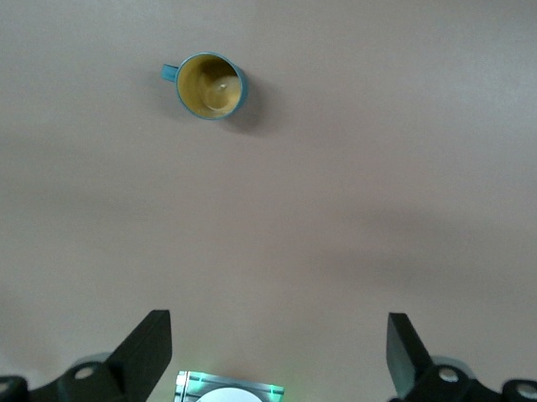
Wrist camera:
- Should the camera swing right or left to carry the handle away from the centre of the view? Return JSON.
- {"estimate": "right"}
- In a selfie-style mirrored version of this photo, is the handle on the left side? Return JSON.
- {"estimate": "no"}
